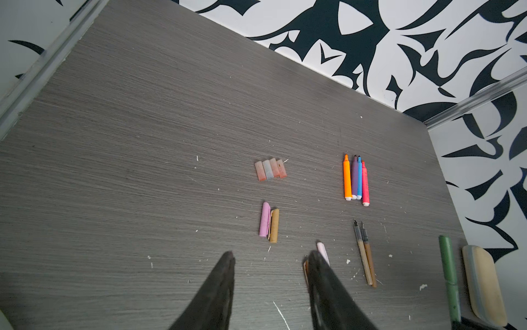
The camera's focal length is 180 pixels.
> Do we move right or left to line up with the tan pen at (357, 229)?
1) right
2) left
1
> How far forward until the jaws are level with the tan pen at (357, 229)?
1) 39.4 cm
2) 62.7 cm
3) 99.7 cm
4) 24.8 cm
4
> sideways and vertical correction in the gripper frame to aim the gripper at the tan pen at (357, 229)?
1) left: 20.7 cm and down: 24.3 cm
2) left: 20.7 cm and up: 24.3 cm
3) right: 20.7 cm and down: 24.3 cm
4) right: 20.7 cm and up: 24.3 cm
3
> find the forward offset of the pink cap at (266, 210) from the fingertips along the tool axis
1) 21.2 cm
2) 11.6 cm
1
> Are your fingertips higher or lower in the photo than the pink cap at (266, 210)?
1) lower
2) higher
1
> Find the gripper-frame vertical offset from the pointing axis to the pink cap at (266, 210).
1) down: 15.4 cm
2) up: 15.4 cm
1
